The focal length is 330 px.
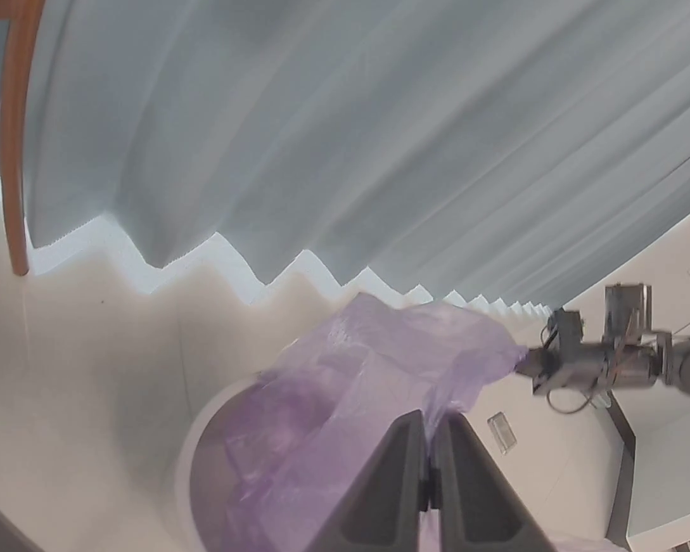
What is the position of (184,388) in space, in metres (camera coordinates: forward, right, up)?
(0.491, -0.251, -0.172)

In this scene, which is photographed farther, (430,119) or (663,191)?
(663,191)

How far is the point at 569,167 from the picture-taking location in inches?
24.82

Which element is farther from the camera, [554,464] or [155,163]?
[554,464]

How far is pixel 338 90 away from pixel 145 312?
0.459m

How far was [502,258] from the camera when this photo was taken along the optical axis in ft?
3.112

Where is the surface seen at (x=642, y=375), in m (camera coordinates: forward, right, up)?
(0.279, 0.339, -0.129)

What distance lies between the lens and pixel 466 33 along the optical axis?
0.347 metres

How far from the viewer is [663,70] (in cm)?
39.9

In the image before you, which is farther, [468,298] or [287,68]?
[468,298]

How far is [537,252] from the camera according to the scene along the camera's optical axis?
1.007 metres

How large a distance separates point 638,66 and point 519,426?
1116 mm

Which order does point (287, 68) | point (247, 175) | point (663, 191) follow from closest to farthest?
1. point (287, 68)
2. point (247, 175)
3. point (663, 191)

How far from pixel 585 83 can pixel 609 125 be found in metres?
0.193

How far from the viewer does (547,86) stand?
0.449 meters

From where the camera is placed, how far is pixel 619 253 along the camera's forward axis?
1.452 metres

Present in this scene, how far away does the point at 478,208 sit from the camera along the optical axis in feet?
2.454

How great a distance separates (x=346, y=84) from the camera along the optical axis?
414mm

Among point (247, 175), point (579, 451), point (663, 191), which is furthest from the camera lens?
point (579, 451)

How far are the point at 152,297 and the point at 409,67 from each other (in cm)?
54.9

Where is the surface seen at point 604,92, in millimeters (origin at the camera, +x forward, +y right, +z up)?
(454, 497, 363)

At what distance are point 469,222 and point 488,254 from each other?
7.11 inches

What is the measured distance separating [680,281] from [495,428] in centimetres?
180.0
